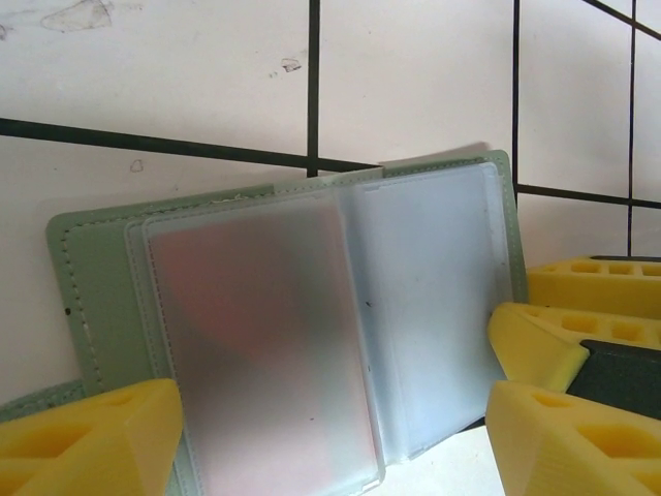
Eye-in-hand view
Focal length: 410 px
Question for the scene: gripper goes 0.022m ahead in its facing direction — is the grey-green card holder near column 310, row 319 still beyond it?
Yes
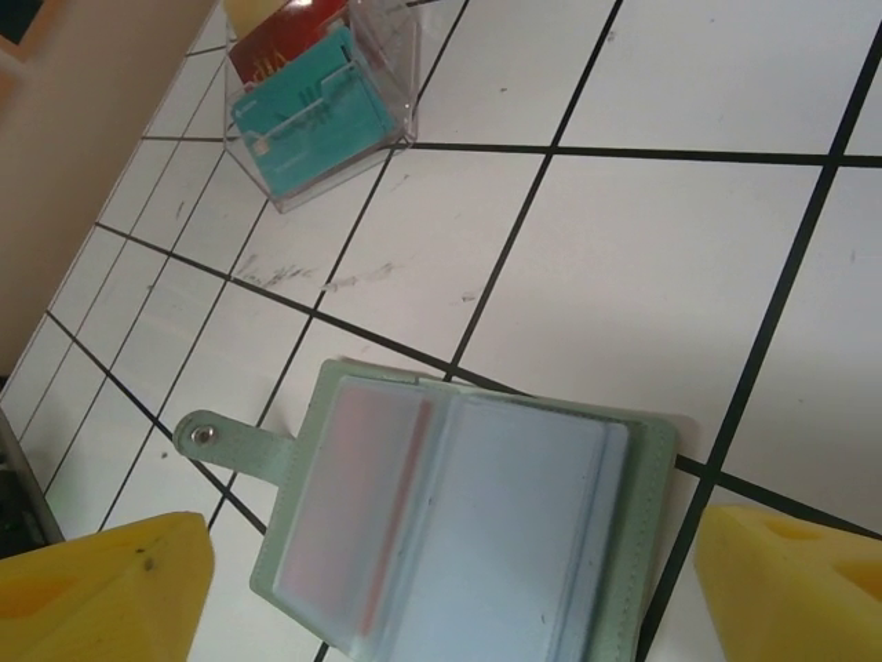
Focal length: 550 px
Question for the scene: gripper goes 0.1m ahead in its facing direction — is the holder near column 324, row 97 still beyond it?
Yes
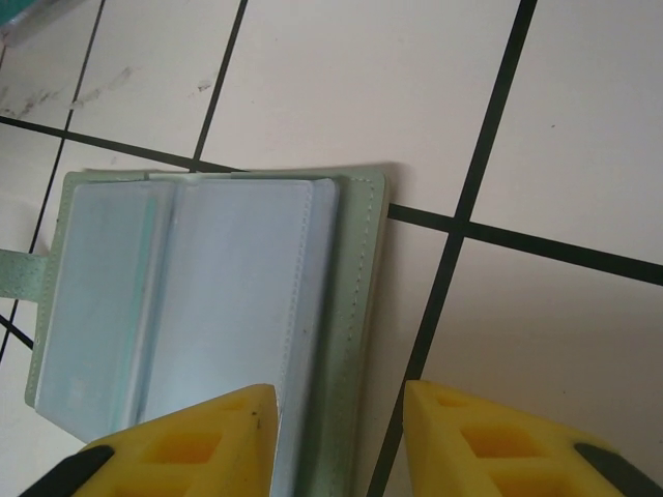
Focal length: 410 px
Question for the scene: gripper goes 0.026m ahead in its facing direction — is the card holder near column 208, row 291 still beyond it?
Yes
